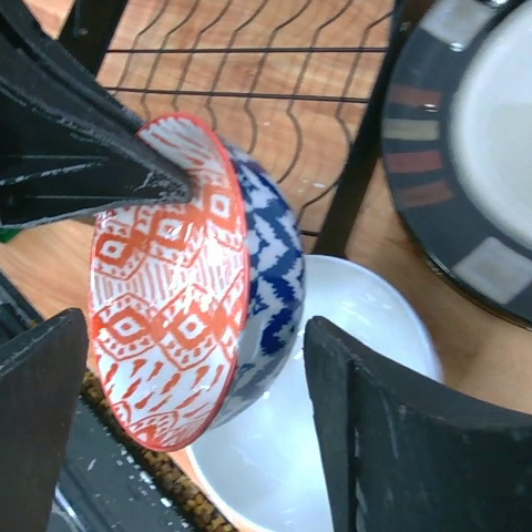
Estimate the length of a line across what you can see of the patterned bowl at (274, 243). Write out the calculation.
Physical span ≈ 7.2 cm
Edges: (256, 399), (266, 171)
Span in the image = √((266 - 256)² + (399 - 171)²) = 228 px
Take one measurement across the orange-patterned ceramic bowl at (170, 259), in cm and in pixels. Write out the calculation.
Physical span ≈ 11.4 cm
Edges: (163, 450), (176, 115)
Span in the image = √((176 - 163)² + (450 - 115)²) = 335 px
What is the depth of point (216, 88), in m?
0.364
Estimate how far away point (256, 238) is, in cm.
13.3
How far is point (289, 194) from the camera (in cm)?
31.0
